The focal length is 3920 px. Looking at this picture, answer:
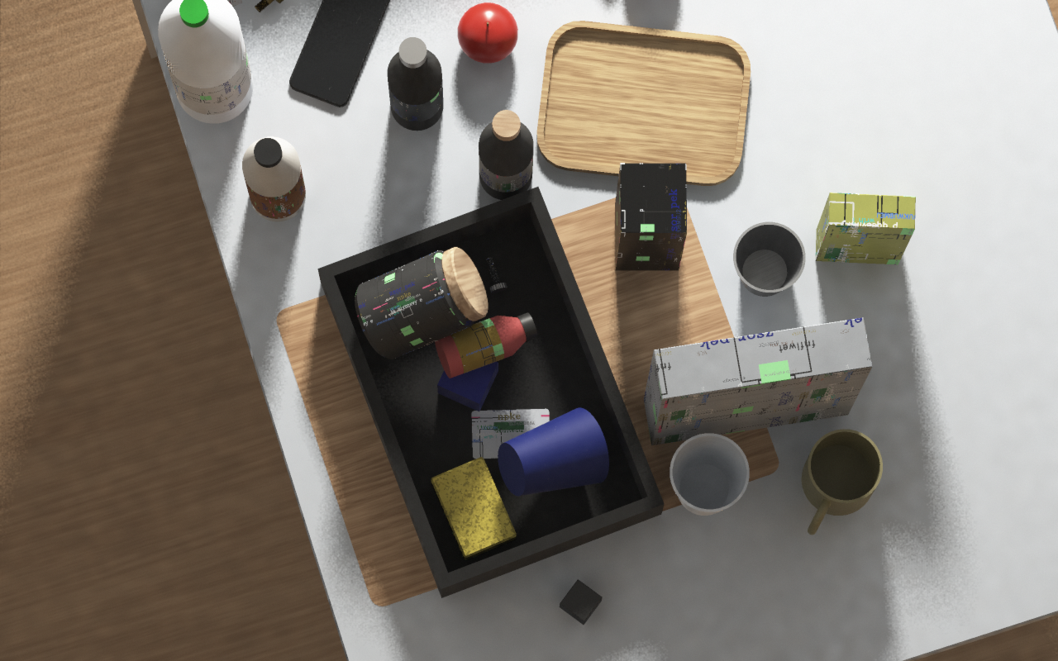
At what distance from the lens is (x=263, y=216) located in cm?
438.6

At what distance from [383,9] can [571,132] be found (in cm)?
25.5

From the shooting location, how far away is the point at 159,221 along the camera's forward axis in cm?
513.2

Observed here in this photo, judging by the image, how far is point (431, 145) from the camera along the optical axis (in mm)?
4414

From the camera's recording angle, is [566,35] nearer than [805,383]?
No

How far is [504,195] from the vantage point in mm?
4379

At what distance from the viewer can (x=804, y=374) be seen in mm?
4073

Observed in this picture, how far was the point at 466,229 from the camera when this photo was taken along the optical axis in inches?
170.63

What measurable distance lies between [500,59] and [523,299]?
0.272 metres

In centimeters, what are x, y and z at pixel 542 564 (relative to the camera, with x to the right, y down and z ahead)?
(1.5, 25.8, 432.2)

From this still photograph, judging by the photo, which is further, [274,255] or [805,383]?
[274,255]

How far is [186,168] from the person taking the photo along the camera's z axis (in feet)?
16.884

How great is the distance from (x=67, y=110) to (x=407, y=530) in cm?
108.5

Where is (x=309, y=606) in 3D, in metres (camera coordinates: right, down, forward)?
(-0.282, 0.355, 5.034)

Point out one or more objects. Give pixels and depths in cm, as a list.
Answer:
- sponge (474, 508): 430.2 cm
- bottle (274, 178): 423.9 cm

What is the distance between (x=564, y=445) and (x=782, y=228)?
34.6 cm

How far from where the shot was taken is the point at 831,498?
167.16 inches
